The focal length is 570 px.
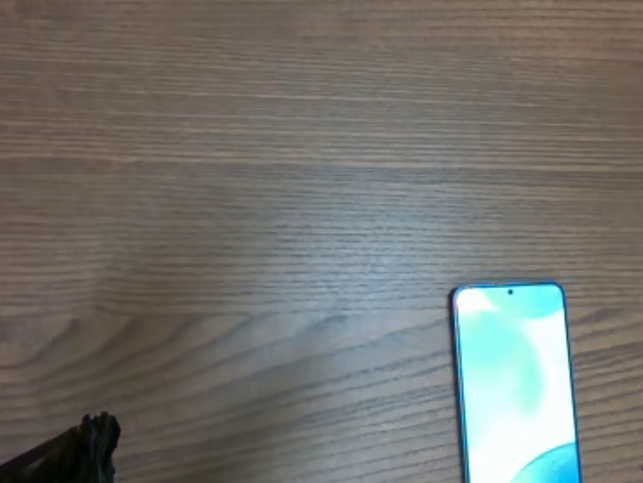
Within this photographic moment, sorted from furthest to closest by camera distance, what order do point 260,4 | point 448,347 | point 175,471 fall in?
point 260,4, point 448,347, point 175,471

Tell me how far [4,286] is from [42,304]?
0.072 ft

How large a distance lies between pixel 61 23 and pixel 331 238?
202 mm

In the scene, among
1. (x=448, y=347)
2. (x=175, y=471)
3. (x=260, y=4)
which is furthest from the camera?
(x=260, y=4)

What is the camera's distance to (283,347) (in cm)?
33.4

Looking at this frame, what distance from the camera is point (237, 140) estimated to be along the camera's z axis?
353 millimetres

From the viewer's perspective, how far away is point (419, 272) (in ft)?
1.147

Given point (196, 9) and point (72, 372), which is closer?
point (72, 372)

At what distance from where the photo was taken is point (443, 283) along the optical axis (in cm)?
35.0

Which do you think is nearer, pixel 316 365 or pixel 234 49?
pixel 316 365

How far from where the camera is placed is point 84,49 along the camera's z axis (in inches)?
13.89

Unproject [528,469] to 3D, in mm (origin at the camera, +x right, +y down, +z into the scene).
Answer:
(126, 139, 327)

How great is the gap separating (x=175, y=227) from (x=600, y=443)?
0.975ft

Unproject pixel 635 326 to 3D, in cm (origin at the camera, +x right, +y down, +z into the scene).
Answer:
(21.1, 5.7, 35.7)

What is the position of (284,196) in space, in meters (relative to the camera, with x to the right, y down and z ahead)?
(-0.021, -0.027, 0.349)

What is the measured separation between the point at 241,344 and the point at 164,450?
2.76 inches

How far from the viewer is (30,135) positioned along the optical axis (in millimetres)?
342

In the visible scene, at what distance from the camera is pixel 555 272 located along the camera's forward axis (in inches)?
14.09

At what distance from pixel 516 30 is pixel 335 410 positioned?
282mm

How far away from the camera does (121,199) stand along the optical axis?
1.116 feet

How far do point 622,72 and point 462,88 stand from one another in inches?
4.92

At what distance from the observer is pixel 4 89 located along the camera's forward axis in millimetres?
344

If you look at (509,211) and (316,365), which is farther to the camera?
(509,211)
